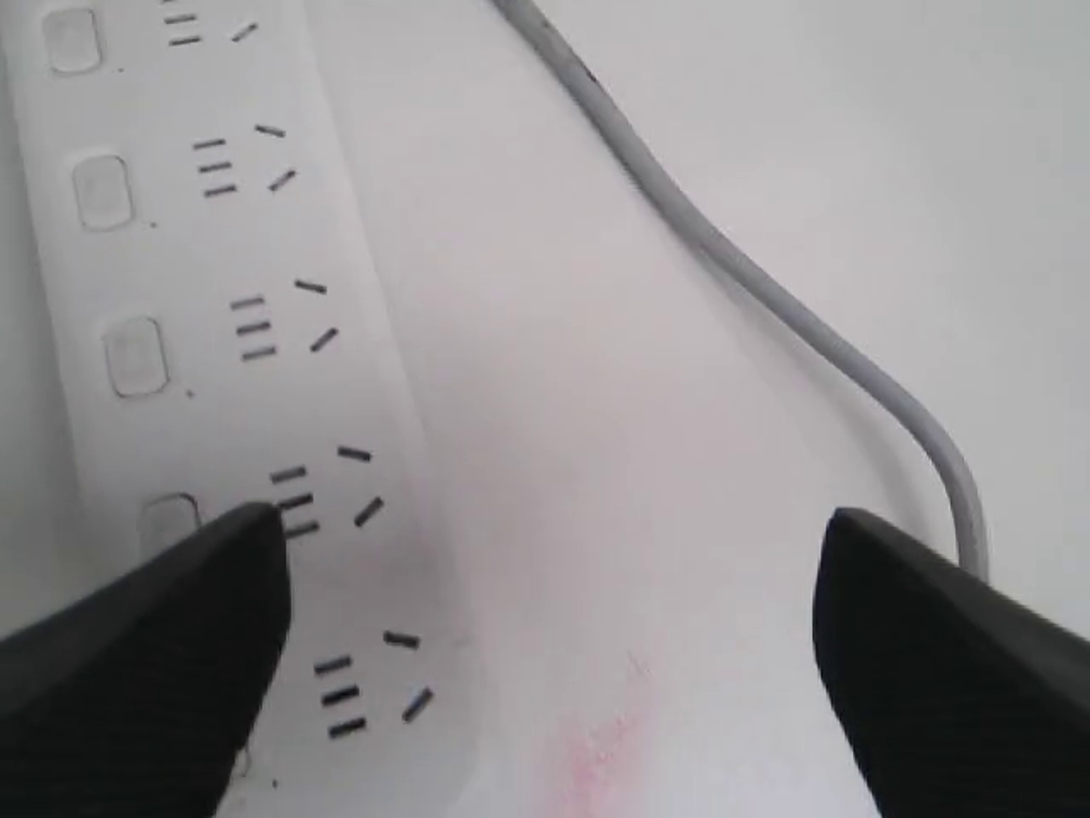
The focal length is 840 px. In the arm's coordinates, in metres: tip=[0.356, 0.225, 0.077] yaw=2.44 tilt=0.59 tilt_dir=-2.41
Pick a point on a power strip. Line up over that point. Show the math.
Power strip: pixel (232, 375)
Where the gripper would land: (507, 594)
Offset right in the image ≈ -0.066 m
Offset up in the image ≈ 0.048 m
Image right, in the arm's axes = (cos(yaw), sin(yaw)) = (cos(2.44), sin(2.44)) = (-0.764, 0.645)
Image up, in the arm's axes = (-sin(yaw), cos(yaw)) = (-0.645, -0.764)
Move = offset right × image right + offset up × image up = -0.066 × (-0.764, 0.645) + 0.048 × (-0.645, -0.764) = (0.019, -0.079) m
Target = tip + move = (0.356, 0.225) + (0.019, -0.079) = (0.375, 0.146) m
Length of the move = √(0.019² + (-0.079)²) = 0.081 m
Lined up before moving (within 0.02 m)? 0.081 ≥ 0.02, so no
